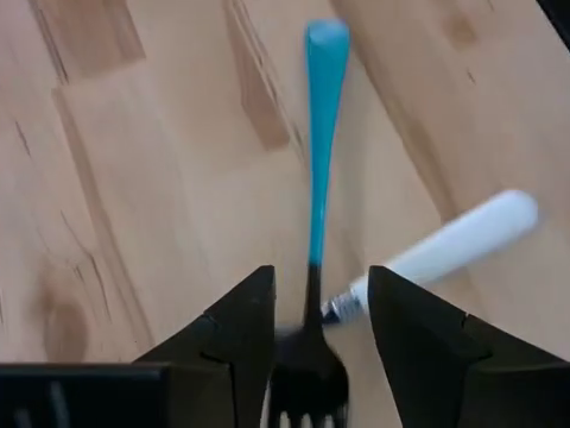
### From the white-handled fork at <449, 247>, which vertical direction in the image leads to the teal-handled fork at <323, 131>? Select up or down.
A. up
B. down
A. up

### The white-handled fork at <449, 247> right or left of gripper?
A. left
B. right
B. right

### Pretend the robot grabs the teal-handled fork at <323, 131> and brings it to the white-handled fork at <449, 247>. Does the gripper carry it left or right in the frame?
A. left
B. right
B. right

